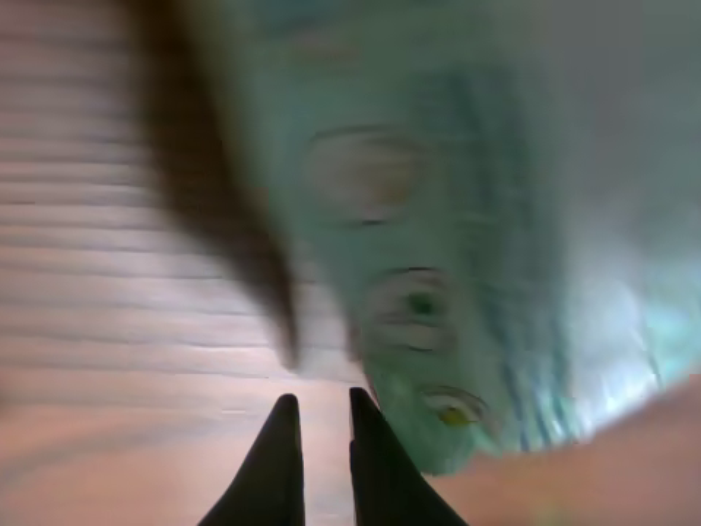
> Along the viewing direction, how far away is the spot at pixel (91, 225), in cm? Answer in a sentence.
The estimated depth of the spot at pixel (91, 225) from the camera is 7.7 centimeters.
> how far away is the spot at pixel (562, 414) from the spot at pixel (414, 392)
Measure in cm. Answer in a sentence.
The 3D distance between the spot at pixel (414, 392) and the spot at pixel (562, 414) comes to 4.0 centimeters.
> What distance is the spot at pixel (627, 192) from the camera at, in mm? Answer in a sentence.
The estimated depth of the spot at pixel (627, 192) from the camera is 87 millimeters.
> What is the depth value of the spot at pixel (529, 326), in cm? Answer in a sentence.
The estimated depth of the spot at pixel (529, 326) from the camera is 10.3 centimeters.
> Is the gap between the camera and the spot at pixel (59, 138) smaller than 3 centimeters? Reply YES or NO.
NO
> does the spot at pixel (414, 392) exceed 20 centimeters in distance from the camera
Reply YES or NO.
NO
